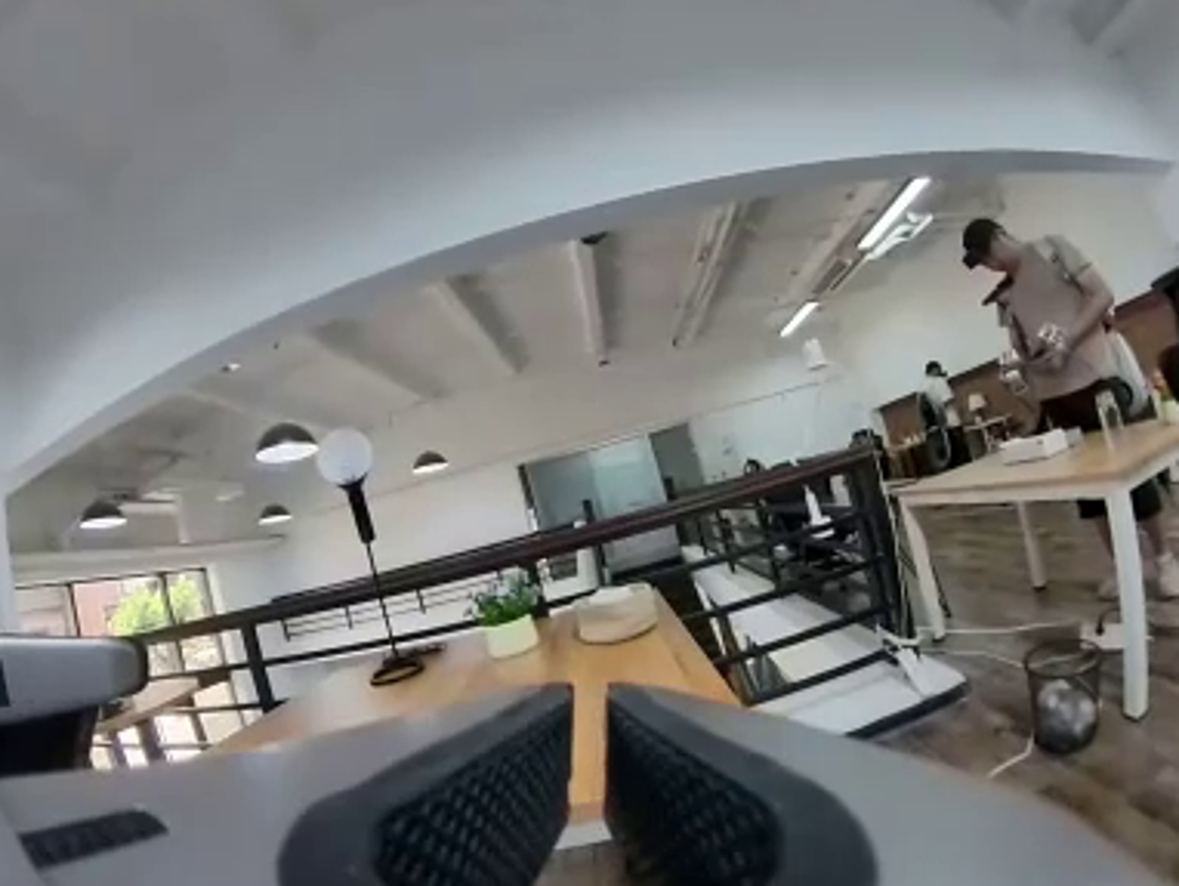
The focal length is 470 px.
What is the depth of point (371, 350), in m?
5.511
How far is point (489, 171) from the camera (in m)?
1.775
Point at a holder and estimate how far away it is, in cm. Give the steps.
Pixel: (615, 615)
Edge pixels: (575, 623), (654, 607)
Size in pixels = sqrt((654 - 575)^2 + (623 - 607)^2) = 81 px
Physical size ≈ 18.3 cm
Distance from the camera = focal length * physical size / size in pixels = 470 * 18.3 / 81 = 106.2 cm
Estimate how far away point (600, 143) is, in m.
1.750
